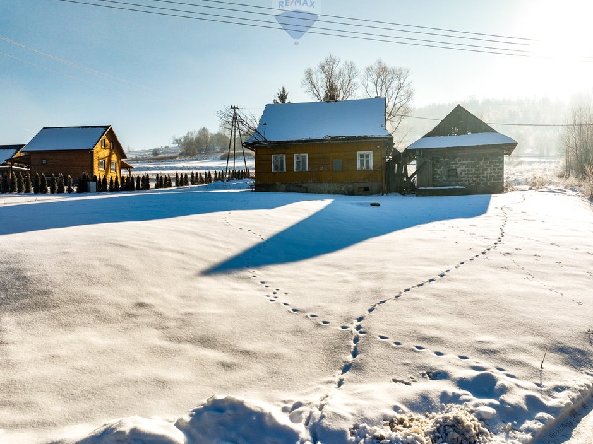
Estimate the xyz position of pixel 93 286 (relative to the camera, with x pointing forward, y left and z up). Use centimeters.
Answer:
(431, 228, -73)

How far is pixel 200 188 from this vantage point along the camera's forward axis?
940 inches

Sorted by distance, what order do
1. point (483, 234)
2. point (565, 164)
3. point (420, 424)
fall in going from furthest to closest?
1. point (565, 164)
2. point (483, 234)
3. point (420, 424)

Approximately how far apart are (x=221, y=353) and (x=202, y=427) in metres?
1.09

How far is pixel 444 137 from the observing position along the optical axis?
21353 millimetres

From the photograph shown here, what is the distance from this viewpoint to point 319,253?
706 cm

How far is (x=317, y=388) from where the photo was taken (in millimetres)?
3004

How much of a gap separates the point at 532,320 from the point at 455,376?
1.60 meters

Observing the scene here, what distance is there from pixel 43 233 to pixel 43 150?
2905cm

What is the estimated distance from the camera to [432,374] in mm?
3140

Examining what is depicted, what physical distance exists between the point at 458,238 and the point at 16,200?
15.7 m

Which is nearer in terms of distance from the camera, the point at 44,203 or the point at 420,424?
the point at 420,424

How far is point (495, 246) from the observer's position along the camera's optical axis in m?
7.49

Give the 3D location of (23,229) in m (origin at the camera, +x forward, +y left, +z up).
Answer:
(6.46, 4.59, -0.12)

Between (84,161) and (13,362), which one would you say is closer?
(13,362)

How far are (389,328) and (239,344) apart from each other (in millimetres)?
1561

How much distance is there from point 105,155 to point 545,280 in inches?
1328

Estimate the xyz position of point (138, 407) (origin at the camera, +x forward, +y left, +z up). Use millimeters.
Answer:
(2706, 1118, -1313)

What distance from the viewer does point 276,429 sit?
95.9 inches

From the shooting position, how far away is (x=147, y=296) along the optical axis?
4.40m

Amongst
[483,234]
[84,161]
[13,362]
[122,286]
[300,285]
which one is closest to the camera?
[13,362]

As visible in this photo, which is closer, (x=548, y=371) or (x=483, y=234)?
(x=548, y=371)

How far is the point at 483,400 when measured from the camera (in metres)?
2.78
